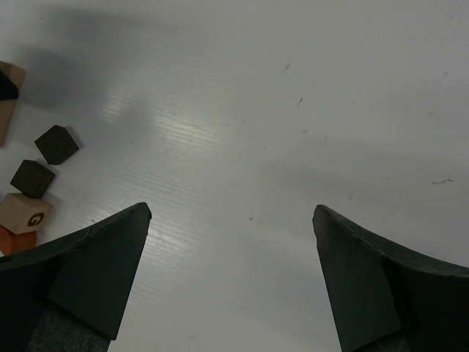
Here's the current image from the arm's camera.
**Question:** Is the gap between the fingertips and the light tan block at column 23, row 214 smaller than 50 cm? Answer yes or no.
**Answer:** yes

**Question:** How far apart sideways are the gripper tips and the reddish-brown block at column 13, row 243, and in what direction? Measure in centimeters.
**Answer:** 21.3 cm to the left, approximately.

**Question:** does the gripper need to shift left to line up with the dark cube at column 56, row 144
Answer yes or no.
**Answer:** yes

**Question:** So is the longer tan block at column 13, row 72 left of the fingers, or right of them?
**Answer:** I'd say left.

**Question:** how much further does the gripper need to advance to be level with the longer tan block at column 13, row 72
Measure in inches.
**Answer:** The longer tan block at column 13, row 72: 7.4 in.

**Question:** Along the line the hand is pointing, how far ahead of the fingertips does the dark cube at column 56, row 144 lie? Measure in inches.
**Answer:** About 4.9 in, forward only.

